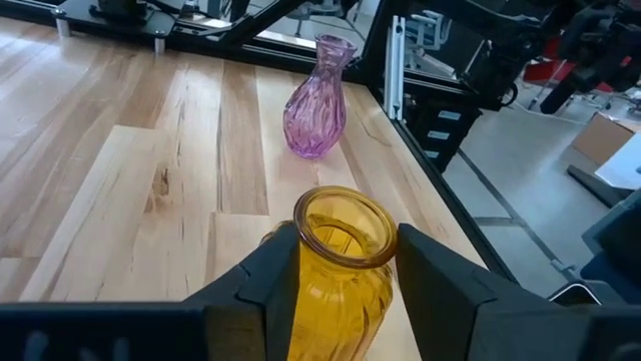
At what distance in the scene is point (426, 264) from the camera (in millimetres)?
79

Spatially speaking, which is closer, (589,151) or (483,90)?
(483,90)

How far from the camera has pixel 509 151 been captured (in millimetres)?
2786

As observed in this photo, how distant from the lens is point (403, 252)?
9.5cm

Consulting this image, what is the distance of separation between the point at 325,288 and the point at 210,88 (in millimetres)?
349

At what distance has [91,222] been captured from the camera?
0.207 m

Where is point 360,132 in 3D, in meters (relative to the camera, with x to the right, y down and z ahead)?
(0.047, -0.063, 0.407)

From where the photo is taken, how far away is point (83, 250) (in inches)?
7.55

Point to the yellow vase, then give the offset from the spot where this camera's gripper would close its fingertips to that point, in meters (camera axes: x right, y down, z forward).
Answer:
[341,263], offset (-0.005, 0.004, -0.014)

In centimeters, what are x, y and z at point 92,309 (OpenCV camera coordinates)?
(-2.5, 1.4, 3.5)

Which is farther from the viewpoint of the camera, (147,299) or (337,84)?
(337,84)

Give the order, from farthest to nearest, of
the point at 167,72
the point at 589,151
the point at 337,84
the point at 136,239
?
the point at 589,151 → the point at 167,72 → the point at 337,84 → the point at 136,239

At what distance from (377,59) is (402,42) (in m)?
0.049

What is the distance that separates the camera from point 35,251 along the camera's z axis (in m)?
0.183

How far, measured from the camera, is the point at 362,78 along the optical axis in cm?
53.4

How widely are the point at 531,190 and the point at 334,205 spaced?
2696 millimetres

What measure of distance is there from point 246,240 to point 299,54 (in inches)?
15.65

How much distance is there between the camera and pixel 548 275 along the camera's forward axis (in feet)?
5.417
